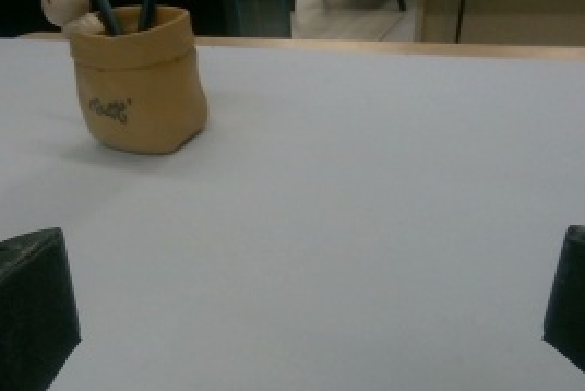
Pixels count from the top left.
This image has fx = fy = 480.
Edge to edge, the tan pouch-shaped holder spans 7.8 cm.
The distance between the camera and the white table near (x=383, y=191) comes out to 25.6 cm.
From the lens, the tan pouch-shaped holder is about 28.6 cm away.
